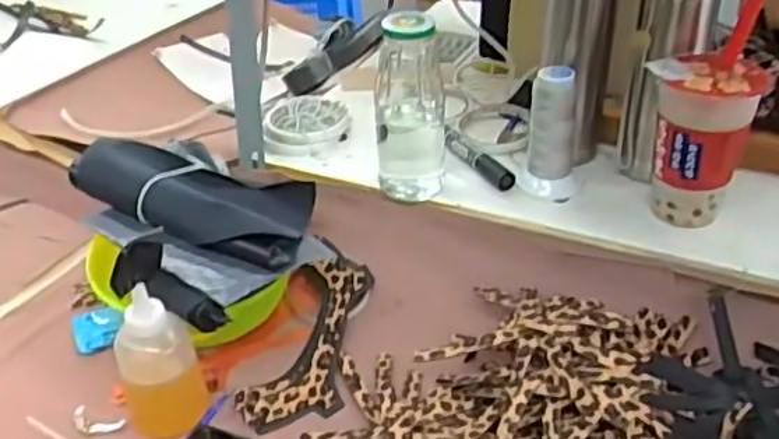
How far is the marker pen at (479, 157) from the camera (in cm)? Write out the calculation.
Opposite edges: (445, 134), (513, 186)
Physical size across the view ~ 8.6 cm
Apparent size = sqrt((513 - 445)**2 + (186 - 134)**2) = 86 px
Focal length ~ 790 px
Depth = focal length * physical size / apparent size = 790 * 8.6 / 86 = 79.0 cm
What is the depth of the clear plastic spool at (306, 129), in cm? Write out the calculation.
Opposite edges: (262, 124), (350, 124)
Physical size across the view ~ 9.6 cm
Apparent size = 350 - 262 = 88 px
Depth = focal length * physical size / apparent size = 790 * 9.6 / 88 = 86.2 cm
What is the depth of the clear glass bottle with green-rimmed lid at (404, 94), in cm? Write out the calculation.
Opposite edges: (409, 10), (409, 202)
Physical size across the view ~ 17.5 cm
Apparent size = 202 - 10 = 192 px
Depth = focal length * physical size / apparent size = 790 * 17.5 / 192 = 72.0 cm
